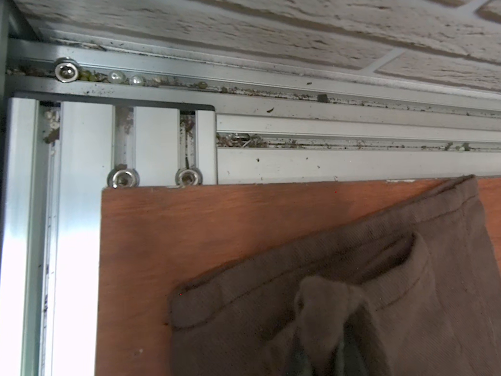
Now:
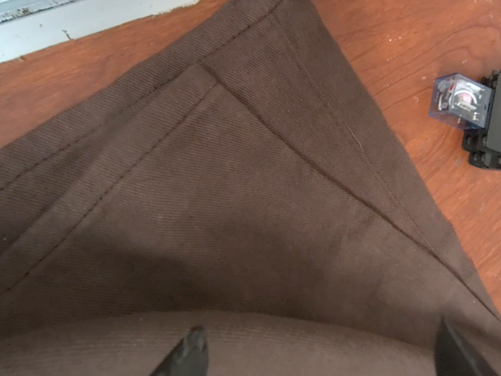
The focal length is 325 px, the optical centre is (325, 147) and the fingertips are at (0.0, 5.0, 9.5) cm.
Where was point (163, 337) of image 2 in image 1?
out of view
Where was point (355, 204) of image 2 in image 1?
out of view
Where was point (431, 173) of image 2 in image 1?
out of view
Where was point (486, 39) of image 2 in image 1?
out of view
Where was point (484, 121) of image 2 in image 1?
out of view
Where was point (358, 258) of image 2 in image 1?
out of view
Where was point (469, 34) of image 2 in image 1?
out of view
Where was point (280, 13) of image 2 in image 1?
[465, 210]
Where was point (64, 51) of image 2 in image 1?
[330, 188]
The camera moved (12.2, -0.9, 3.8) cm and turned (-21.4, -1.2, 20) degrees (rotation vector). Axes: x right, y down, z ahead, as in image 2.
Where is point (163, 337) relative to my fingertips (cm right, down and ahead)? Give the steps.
Match in image 1: out of view, so can't triangulate
Estimated depth: about 12.5 cm
Right of the camera: about -6.3 cm
Down from the camera: about 6.8 cm
From the fingertips = (right, down, depth) - fingertips = (-6.3, 6.8, 12.5) - (0.0, 5.0, 9.5) = (-6.3, 1.8, 3.0) cm
Between the fingers? no
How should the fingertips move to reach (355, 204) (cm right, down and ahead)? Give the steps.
Match in image 1: out of view, so can't triangulate
Estimated depth: about 20.8 cm
Right of the camera: about 1.9 cm
Down from the camera: about 3.4 cm
From the fingertips = (right, down, depth) - fingertips = (1.9, 3.4, 20.8) - (0.0, 5.0, 9.5) = (1.9, -1.6, 11.3) cm
Between the fingers? no
